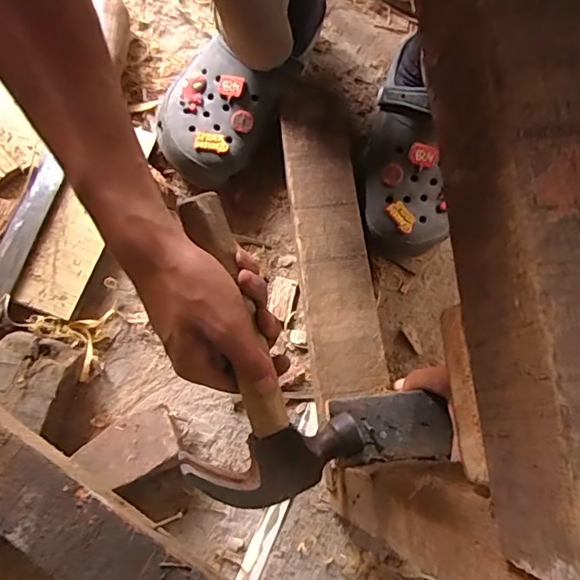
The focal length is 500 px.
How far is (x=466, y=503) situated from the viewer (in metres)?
0.163

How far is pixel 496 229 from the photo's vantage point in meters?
0.129

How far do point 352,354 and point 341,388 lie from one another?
3.2 cm

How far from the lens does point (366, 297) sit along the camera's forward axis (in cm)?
45.1

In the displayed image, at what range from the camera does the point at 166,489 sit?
1.410 feet

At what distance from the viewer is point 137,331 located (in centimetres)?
47.1

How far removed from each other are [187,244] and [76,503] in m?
0.193

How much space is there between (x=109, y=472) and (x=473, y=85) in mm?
381

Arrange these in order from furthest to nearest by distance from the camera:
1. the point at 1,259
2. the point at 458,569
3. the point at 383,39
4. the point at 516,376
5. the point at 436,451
the point at 383,39 > the point at 1,259 > the point at 436,451 > the point at 458,569 > the point at 516,376

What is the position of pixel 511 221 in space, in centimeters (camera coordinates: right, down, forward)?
(5.3, -1.6, 12.0)

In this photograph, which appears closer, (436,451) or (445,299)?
(436,451)

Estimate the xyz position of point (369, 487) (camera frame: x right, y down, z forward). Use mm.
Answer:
(46, 114, 291)

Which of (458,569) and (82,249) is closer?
(458,569)

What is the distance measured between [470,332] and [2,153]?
492 millimetres

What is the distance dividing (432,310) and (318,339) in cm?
13.3

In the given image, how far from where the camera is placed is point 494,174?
0.129 metres

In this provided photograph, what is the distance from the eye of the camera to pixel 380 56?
0.580 m

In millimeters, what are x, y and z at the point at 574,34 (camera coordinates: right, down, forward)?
(74, -66, 130)

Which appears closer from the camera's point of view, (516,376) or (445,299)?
(516,376)

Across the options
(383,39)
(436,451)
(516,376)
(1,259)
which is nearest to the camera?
(516,376)

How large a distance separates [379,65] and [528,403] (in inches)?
21.34

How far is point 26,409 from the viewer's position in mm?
400

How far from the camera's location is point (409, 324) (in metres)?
0.492
